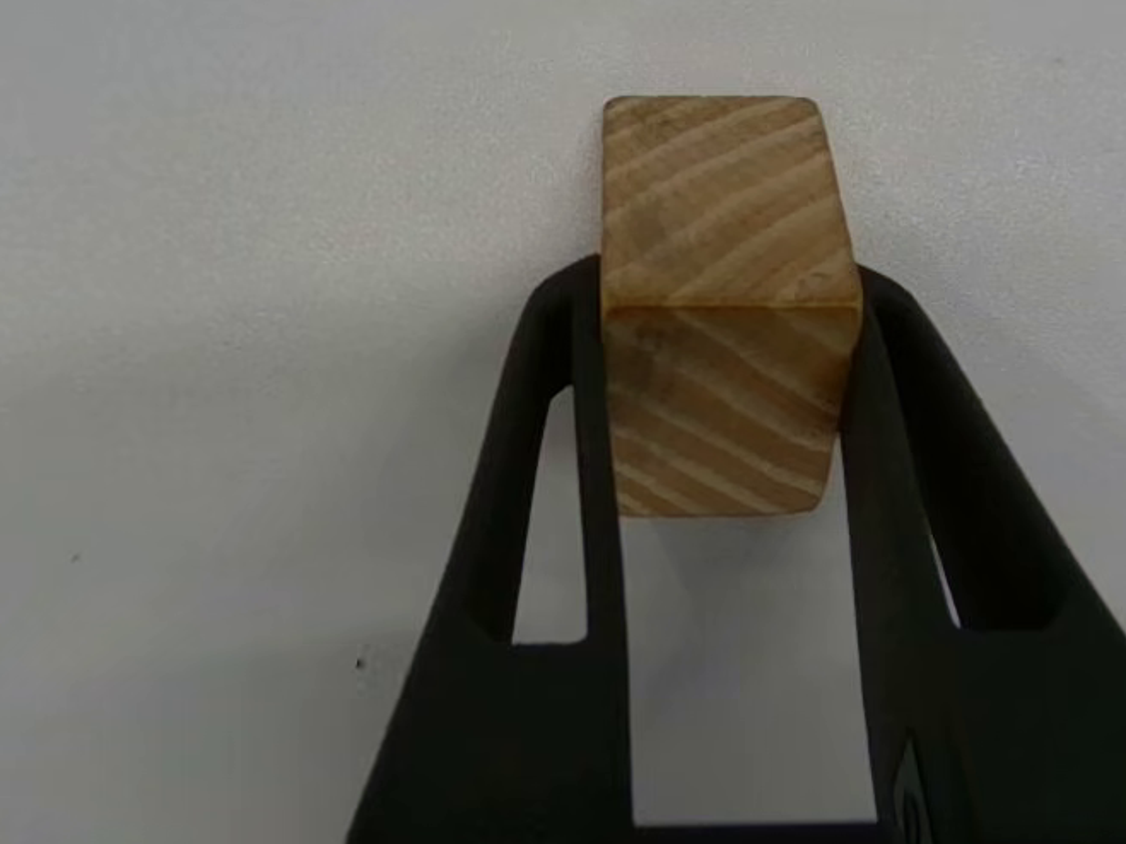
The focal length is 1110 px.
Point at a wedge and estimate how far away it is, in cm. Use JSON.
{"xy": [723, 306], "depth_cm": 10.1}
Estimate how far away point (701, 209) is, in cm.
10.9
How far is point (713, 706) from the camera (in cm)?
13.0
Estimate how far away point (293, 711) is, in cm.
12.8
